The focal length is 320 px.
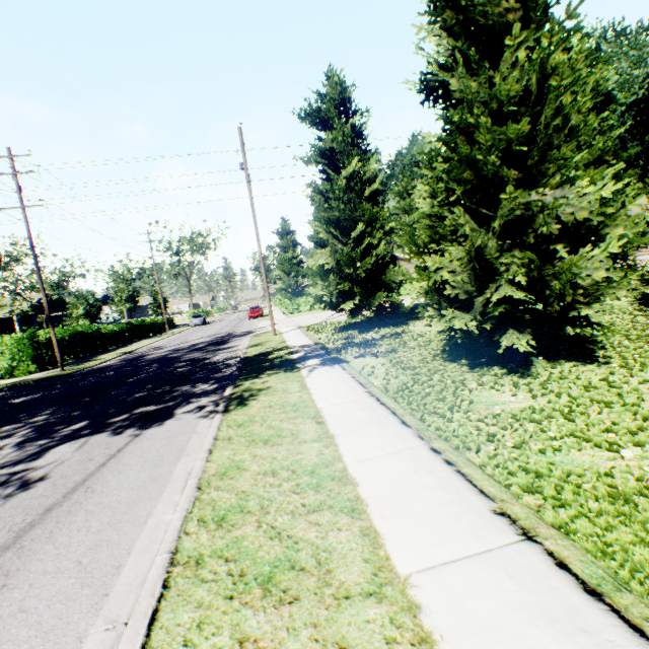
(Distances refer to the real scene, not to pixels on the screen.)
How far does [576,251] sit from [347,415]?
17.9 ft

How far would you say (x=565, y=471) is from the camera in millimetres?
3559

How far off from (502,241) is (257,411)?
633 centimetres

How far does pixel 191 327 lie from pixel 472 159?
4321 cm

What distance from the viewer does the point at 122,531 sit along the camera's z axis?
374 centimetres

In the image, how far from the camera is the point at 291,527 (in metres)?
3.23

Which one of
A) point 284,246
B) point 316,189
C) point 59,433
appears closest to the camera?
point 59,433

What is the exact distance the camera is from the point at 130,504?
427 cm

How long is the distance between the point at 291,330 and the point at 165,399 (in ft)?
40.3

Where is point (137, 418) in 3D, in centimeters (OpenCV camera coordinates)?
(-454, 227, 787)

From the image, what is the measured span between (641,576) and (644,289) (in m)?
19.3

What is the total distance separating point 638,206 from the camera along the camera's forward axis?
217 inches

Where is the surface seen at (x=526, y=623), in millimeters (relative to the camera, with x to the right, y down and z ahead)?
(1292, 1907, 2072)

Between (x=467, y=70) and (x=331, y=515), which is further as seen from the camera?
(x=467, y=70)

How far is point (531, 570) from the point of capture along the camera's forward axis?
7.93 feet

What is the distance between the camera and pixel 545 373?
21.5 feet

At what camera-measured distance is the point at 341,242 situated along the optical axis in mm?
15961

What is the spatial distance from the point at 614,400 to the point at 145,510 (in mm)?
6824

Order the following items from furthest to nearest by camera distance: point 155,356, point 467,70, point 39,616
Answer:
point 155,356 → point 467,70 → point 39,616

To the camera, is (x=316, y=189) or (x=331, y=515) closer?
(x=331, y=515)

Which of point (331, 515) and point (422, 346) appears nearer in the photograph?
point (331, 515)

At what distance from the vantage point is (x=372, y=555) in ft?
9.05

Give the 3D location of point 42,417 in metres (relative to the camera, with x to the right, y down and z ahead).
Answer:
(-8.04, 2.64, 9.24)
